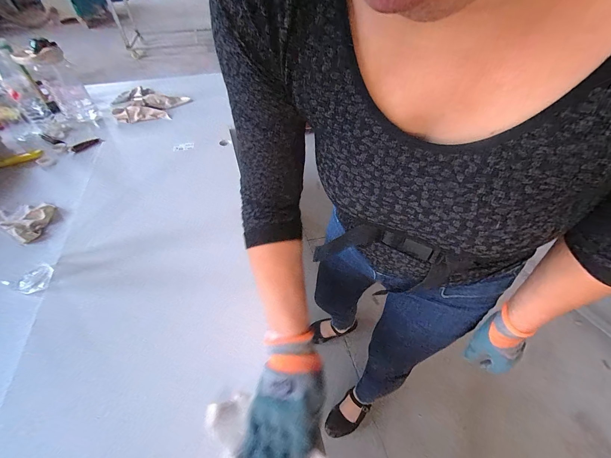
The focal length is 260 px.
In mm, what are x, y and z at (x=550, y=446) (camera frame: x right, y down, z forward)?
(1004, 894, 1085)

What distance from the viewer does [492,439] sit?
1.083m

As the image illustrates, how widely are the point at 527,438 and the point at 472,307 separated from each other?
1.147 meters

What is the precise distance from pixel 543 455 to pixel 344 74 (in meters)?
1.634

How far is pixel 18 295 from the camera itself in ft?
1.598

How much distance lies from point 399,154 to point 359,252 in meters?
0.236

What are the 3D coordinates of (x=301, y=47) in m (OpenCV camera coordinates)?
(-0.003, -0.135, 0.198)

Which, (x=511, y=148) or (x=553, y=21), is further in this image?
(x=511, y=148)

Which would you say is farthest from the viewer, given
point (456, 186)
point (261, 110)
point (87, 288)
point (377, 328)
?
point (377, 328)

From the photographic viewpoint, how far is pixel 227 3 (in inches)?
7.59

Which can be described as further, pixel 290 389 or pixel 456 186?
pixel 290 389

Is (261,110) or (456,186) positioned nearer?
(456,186)

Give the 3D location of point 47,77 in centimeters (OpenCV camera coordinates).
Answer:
(-81.3, -47.9, 83.7)

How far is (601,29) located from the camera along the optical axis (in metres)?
0.128

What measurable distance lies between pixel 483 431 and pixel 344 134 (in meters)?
1.439

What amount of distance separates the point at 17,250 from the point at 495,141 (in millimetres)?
776

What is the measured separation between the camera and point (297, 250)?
39.1 cm

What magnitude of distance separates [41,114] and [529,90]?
4.179 feet

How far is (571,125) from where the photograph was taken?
0.151 meters

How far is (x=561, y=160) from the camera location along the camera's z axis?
0.541 ft

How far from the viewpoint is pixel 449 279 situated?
390mm

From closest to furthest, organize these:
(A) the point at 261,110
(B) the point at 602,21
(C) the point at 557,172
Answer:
(B) the point at 602,21, (C) the point at 557,172, (A) the point at 261,110

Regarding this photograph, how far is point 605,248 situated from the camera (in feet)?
0.944
